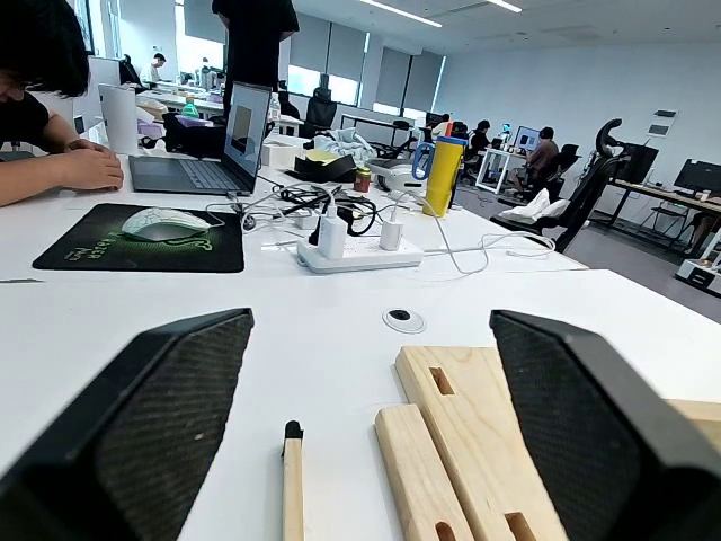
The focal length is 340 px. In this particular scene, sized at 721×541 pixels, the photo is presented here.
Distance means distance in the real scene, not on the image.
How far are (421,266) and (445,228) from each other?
312mm

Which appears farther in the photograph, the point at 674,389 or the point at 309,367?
the point at 674,389

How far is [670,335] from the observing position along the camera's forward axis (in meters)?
0.548

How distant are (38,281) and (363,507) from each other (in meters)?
0.436

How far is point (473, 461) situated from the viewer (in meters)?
0.247

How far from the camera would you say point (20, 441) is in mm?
226

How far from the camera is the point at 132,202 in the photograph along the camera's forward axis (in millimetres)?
668

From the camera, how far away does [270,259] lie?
0.553m

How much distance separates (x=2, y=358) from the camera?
0.927ft

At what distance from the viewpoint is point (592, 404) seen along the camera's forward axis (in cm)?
5.7

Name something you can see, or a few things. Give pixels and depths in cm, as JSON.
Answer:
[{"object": "dowel", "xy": [294, 486], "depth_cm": 20.8}]

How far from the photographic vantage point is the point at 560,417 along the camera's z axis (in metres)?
0.066

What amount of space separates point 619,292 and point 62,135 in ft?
4.431

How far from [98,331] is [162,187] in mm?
540

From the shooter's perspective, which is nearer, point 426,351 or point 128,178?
point 426,351

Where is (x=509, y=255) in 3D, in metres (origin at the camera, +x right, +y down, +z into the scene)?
(0.325, -0.093, 0.782)

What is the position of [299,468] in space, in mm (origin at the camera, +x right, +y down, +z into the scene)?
(-44, 110, 219)

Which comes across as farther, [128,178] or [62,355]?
[128,178]
